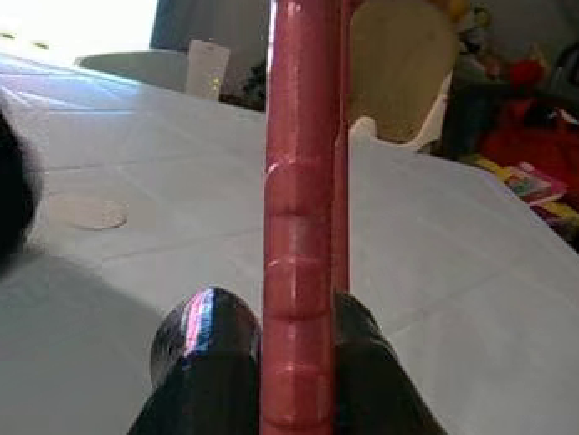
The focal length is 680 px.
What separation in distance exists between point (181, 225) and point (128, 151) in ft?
0.368

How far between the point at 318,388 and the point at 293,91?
0.030 m

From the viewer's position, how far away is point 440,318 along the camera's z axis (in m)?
0.370

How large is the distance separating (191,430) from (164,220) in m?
0.315

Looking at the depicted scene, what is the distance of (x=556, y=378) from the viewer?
1.148 ft

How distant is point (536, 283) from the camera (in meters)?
0.475

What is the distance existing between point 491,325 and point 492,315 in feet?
0.050

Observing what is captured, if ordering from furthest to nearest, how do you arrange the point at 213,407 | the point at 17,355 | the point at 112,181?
the point at 112,181 → the point at 17,355 → the point at 213,407

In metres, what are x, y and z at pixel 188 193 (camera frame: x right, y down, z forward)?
(-0.063, -0.015, 0.419)

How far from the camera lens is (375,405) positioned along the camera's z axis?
0.066m

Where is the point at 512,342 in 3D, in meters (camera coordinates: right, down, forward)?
(0.118, 0.067, 0.374)

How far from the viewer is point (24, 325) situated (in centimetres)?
23.1

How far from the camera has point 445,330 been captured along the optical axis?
0.359 m

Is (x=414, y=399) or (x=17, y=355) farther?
(x=17, y=355)

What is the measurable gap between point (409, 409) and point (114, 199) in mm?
325

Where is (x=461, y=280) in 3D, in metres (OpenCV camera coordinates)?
(0.106, 0.040, 0.438)

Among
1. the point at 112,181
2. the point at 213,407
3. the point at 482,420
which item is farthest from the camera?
the point at 112,181

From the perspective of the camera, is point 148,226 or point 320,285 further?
point 148,226

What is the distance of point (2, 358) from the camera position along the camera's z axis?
210 millimetres

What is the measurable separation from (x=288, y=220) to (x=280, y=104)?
0.042ft

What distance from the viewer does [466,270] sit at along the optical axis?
458mm

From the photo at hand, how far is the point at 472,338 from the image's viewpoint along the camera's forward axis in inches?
14.22

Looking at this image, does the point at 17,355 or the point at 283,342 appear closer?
the point at 283,342
